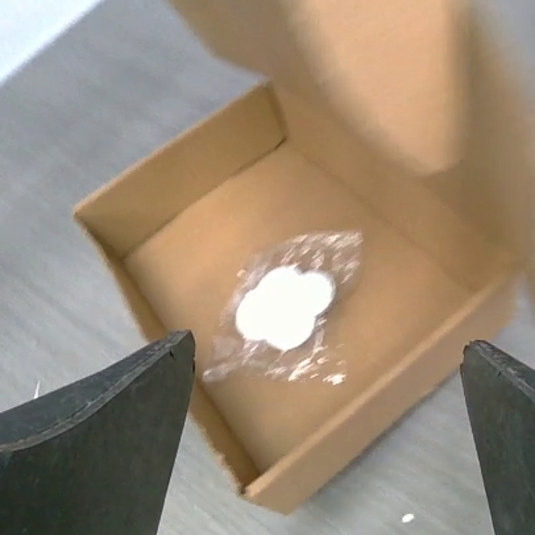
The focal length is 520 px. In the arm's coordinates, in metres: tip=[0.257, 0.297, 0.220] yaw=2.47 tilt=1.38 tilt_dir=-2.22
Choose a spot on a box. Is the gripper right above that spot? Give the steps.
Box: at (270, 177)
Going straight down, the gripper lands at: (378, 469)
Offset right in the picture ≈ -0.082 m
Offset up in the picture ≈ 0.240 m
Picture right, in the arm's axes = (cos(yaw), sin(yaw)) = (cos(2.47), sin(2.47)) = (-0.783, 0.622)
Picture up, in the arm's axes = (-sin(yaw), cos(yaw)) = (-0.622, -0.783)
Move = offset right · picture right + offset up · picture up = -0.082 · (-0.783, 0.622) + 0.240 · (-0.622, -0.783) = (-0.085, -0.239) m
Goal = tip + move = (0.257, 0.297) + (-0.085, -0.239) = (0.172, 0.058) m
Length of the move = √((-0.085)² + (-0.239)²) = 0.254 m
Lined up (within 0.02 m)? 0.254 ≥ 0.02, so no
